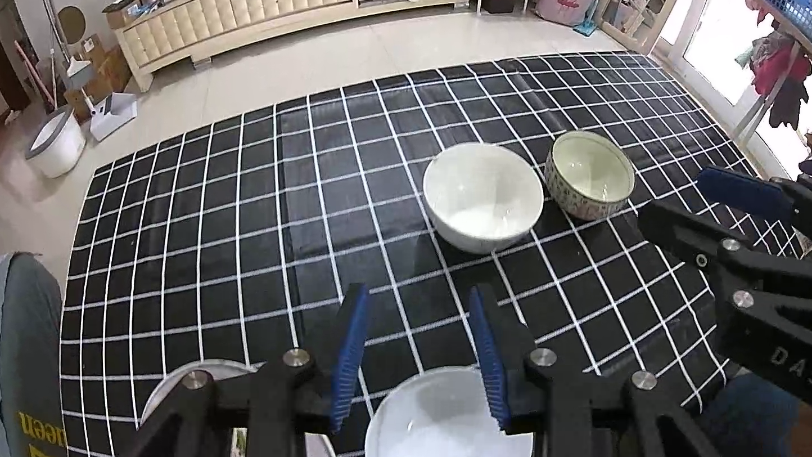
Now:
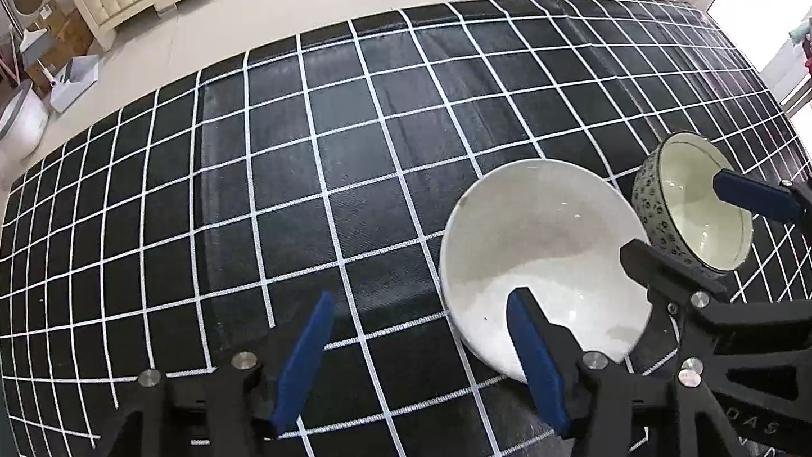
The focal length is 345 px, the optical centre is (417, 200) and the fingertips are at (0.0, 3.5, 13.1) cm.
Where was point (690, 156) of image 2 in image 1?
[588, 146]
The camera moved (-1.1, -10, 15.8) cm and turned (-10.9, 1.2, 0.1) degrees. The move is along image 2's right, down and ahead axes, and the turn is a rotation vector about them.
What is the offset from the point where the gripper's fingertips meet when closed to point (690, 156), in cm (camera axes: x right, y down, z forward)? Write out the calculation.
Same point in image 1: (588, 146)
Lens distortion: too large to triangulate
Depth by eye ≈ 19.9 cm
Right of the camera ≈ 20.7 cm
Down from the camera ≈ -3.4 cm
From the fingertips = (right, down, depth) - fingertips = (20.7, -3.4, 19.9) - (0.0, 3.5, 13.1) = (20.7, -6.9, 6.8) cm
Is that point where the fingertips would close? no
